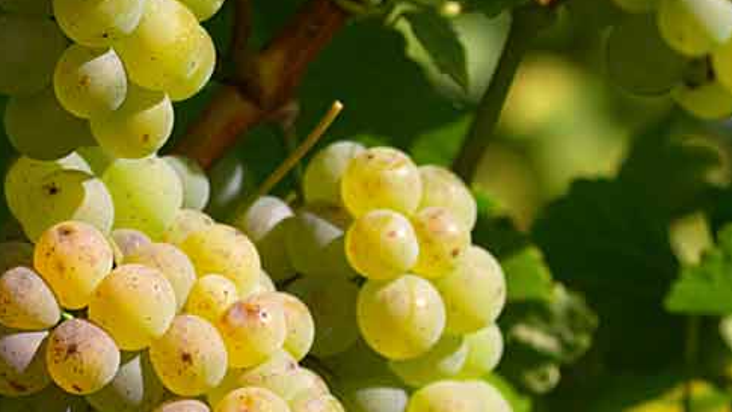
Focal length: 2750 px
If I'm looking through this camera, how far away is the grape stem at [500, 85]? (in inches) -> Estimated at 23.9 inches.
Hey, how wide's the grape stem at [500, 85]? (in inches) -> About 0.2 inches.
